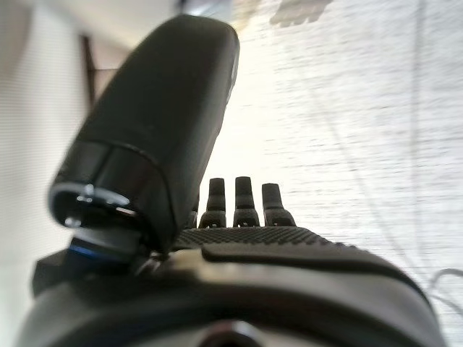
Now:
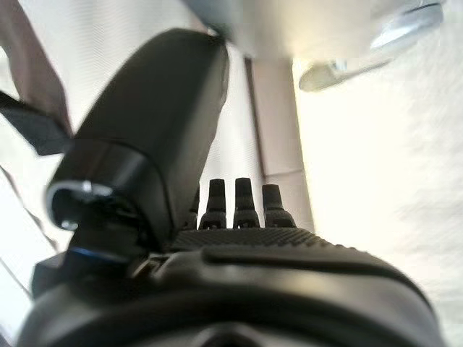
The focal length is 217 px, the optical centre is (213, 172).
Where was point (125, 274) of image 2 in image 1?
on the gripper
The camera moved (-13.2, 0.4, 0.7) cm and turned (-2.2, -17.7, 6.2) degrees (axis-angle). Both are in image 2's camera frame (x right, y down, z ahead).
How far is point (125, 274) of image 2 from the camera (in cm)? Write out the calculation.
Same point in image 1: it moves with the camera, so can't triangulate
Depth by eye ≈ 5.4 cm
